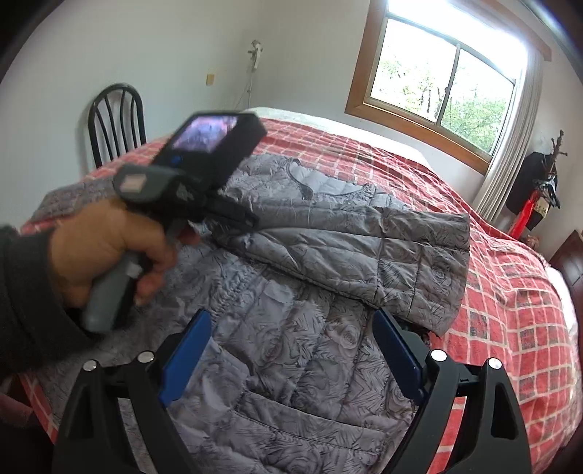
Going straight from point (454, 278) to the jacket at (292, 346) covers 18 centimetres.
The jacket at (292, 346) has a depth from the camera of 17 centimetres.
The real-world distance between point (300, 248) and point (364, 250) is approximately 7 centimetres.
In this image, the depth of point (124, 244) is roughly 10 centimetres.
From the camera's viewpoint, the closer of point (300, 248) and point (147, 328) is point (147, 328).
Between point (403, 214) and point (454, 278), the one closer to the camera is point (454, 278).
